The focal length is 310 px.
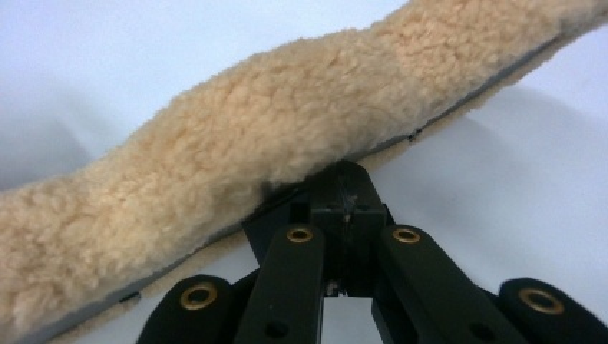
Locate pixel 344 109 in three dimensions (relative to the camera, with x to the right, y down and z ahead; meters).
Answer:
(0.012, -0.018, 0.090)

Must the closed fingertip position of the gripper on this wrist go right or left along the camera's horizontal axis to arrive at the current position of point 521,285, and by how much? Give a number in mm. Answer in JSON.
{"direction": "right", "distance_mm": 33}

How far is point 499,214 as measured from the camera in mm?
176

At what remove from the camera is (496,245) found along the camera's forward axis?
0.552 ft

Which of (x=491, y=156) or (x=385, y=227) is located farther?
(x=491, y=156)

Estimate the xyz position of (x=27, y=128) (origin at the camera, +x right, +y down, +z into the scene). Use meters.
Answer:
(-0.204, -0.032, 0.229)

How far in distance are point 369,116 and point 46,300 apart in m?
0.10

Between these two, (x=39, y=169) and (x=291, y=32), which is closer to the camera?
(x=39, y=169)

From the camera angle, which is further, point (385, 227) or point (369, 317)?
point (369, 317)

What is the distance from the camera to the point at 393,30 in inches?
3.90

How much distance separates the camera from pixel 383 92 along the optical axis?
9.3cm

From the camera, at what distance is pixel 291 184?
0.10 meters

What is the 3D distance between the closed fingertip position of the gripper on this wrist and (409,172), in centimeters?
9.7

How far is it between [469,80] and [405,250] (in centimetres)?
6.3

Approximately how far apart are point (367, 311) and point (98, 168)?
135 mm

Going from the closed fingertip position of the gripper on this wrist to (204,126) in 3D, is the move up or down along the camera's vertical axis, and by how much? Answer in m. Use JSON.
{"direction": "up", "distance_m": 0.019}

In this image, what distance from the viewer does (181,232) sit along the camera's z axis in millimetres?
90

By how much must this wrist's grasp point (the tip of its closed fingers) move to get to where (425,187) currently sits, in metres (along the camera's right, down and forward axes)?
(0.064, 0.003, 0.074)

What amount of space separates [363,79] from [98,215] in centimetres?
8.6

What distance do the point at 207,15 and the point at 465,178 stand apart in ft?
0.81

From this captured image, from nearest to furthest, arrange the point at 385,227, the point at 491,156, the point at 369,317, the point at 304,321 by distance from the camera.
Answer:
the point at 304,321, the point at 385,227, the point at 369,317, the point at 491,156

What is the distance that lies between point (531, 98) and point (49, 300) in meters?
0.27

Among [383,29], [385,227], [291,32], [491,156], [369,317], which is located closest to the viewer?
[385,227]

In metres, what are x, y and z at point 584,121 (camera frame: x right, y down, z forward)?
(0.180, -0.032, 0.199)

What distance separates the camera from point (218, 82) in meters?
0.09

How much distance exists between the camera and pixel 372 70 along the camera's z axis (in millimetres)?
93

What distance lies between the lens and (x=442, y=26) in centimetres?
9.6
